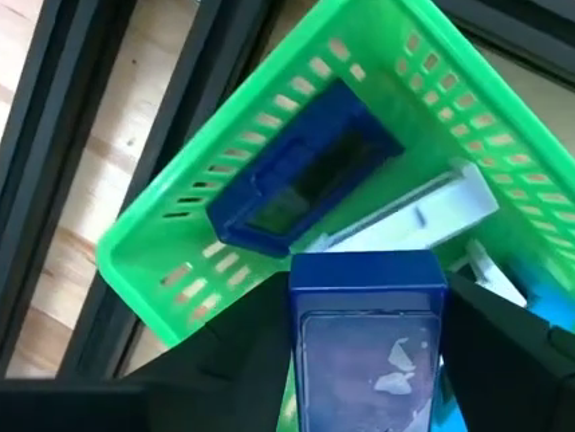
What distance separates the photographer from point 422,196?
127 millimetres

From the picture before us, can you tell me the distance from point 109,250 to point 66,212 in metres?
0.085

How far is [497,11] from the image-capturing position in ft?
0.407

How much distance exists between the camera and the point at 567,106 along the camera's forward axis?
0.138 m

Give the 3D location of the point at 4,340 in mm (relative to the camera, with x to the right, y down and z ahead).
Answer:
(-127, 56, 207)

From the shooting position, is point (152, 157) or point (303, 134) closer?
point (303, 134)

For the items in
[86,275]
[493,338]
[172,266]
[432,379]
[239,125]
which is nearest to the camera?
[493,338]

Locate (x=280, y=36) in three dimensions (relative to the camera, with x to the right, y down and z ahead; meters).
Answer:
(-0.002, -0.065, 0.156)

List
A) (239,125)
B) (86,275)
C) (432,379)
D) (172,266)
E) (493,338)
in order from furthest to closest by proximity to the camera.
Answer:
(86,275), (172,266), (239,125), (432,379), (493,338)

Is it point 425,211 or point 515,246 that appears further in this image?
point 515,246

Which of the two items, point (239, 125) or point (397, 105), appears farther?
point (397, 105)

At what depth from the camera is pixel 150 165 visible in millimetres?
162

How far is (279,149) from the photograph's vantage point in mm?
136

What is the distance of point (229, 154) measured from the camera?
128mm

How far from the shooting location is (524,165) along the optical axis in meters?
0.109

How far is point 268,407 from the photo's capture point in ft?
0.258

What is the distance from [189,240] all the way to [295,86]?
0.068 metres

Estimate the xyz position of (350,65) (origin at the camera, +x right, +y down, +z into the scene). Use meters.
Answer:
(0.019, -0.046, 0.131)

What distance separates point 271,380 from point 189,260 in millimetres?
79

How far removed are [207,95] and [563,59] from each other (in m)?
0.114

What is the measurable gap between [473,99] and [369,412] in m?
0.080

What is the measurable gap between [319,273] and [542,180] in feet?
0.208

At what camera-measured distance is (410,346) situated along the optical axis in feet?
0.301
